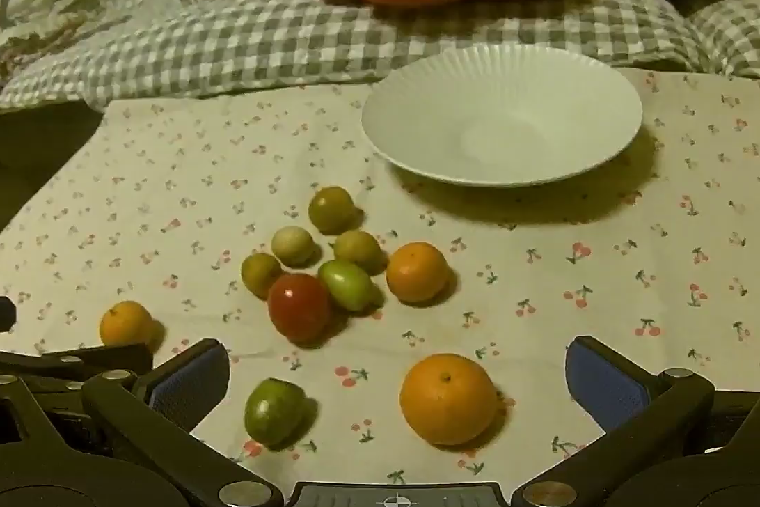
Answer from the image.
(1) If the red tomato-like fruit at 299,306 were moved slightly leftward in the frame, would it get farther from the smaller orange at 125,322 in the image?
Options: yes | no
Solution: no
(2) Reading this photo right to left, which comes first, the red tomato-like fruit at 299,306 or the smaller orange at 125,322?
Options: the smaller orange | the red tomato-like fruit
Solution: the red tomato-like fruit
